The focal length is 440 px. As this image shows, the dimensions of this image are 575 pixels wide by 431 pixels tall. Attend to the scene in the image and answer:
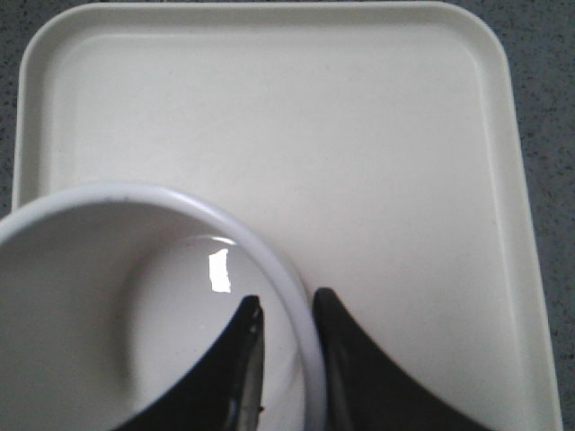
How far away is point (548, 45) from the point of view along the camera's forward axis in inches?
8.93

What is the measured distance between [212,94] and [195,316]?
102 millimetres

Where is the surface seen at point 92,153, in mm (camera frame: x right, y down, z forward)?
(-87, -24, 201)

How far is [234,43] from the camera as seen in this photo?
214 mm

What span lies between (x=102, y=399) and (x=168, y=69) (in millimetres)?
143

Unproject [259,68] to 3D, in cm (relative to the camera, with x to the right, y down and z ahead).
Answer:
(-1.2, -6.6, 21.3)

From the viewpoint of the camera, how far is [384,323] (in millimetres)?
196

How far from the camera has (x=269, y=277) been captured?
0.325 ft

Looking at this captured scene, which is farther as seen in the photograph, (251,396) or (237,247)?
(237,247)

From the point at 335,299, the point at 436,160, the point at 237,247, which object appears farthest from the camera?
the point at 436,160

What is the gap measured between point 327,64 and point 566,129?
122 mm

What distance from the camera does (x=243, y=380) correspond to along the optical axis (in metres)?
0.075

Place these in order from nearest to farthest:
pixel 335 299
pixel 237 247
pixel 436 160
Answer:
1. pixel 335 299
2. pixel 237 247
3. pixel 436 160

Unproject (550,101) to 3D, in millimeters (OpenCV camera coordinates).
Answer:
(131, -51, 221)

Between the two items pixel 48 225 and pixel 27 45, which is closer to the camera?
pixel 48 225

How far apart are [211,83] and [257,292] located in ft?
0.328

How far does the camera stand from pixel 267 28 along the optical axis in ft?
0.701

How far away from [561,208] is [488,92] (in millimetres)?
65

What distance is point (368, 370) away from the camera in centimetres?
7.6

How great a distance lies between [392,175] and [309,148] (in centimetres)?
4.1

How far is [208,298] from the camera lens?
0.611 ft

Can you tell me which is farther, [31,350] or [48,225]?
[31,350]

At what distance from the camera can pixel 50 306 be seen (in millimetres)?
138
